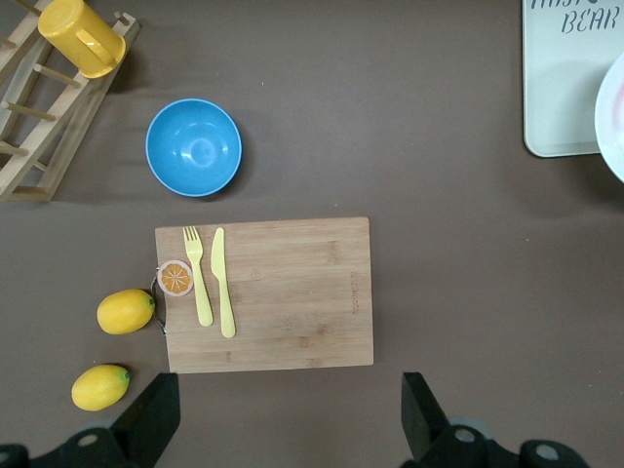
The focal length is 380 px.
Which way must the orange located at (x=174, y=272) move to reach the white plate located at (x=609, y=102), left or right?
[A] right
[B] left
Answer:
[A] right
Which direction in the image, down or up, should the white plate located at (x=609, y=102) be moved toward the orange located at (x=174, y=272)?
[A] up
[B] down
Answer:
[B] down
Please say whether the orange located at (x=174, y=272) is narrow enough for gripper fingers that open to 10 cm.
[A] Yes
[B] No
Answer:
[A] Yes
